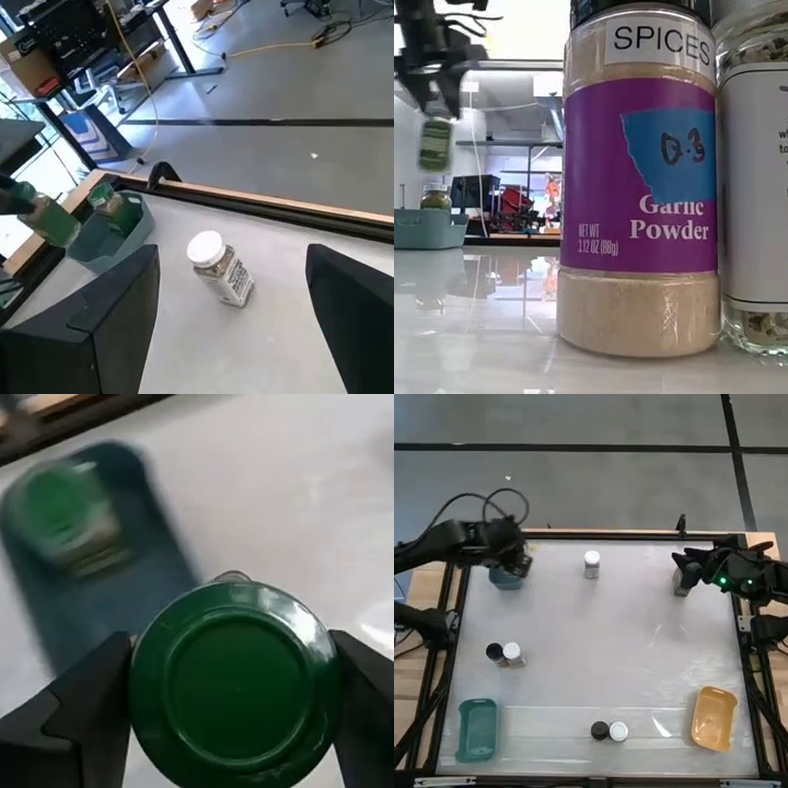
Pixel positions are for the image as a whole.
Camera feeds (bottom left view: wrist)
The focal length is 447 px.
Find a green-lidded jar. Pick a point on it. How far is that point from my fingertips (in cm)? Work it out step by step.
Where the fingertips would meet: at (225, 657), depth ≈ 11.0 cm
Green-lidded jar: at (232, 688), depth ≈ 8.6 cm
Forward = object depth - fingertip depth = 8.6 - 11.0 = -2.4 cm
Right of the fingertips ≈ -0.1 cm
Down from the fingertips ≈ 0.2 cm
Distance = sqrt(forward^2 + right^2 + down^2) = sqrt((-2.4)^2 + (-0.1)^2 + 0.2^2) = 2.4 cm
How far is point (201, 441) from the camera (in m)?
0.33
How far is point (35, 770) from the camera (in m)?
0.05
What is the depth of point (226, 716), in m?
0.09
